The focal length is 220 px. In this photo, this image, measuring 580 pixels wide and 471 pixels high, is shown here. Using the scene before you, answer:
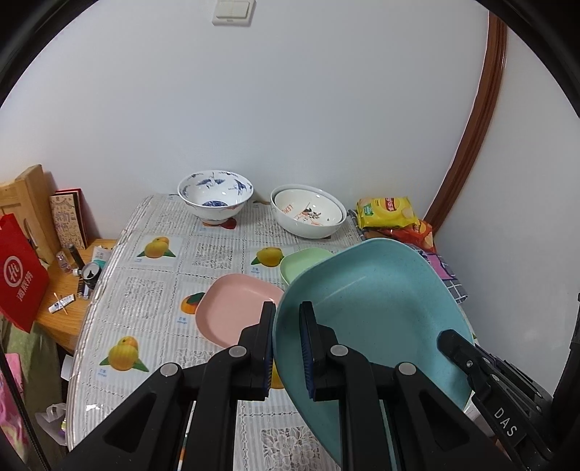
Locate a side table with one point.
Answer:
(69, 290)

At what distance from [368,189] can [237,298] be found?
526 millimetres

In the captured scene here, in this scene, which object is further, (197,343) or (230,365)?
(197,343)

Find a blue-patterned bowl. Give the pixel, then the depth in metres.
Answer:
(216, 194), 0.559 metres

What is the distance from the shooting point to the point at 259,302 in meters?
0.376

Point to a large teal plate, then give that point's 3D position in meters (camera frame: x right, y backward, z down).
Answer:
[377,312], at (0.066, -0.148, 0.043)

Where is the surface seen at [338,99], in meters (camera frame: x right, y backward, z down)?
(0.132, -0.463, -0.391)

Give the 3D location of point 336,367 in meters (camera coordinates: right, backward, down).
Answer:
(0.019, -0.073, 0.043)

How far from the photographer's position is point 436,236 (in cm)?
74.3

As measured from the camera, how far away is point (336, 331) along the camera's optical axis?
137 mm

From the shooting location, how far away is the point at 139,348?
10.54 inches

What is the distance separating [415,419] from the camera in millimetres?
43

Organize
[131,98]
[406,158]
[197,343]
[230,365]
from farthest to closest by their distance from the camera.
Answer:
[406,158]
[131,98]
[197,343]
[230,365]

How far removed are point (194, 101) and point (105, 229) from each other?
0.543 metres

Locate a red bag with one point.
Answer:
[18, 279]

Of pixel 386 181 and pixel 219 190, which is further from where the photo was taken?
pixel 386 181

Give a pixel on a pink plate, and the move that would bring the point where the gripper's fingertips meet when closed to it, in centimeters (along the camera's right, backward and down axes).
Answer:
[232,308], offset (-9.1, -23.0, 6.0)

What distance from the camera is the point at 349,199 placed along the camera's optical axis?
26.56 inches

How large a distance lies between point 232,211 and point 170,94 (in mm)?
354

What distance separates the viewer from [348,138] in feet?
1.776

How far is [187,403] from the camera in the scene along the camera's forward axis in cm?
6.2

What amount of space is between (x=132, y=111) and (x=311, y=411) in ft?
2.233
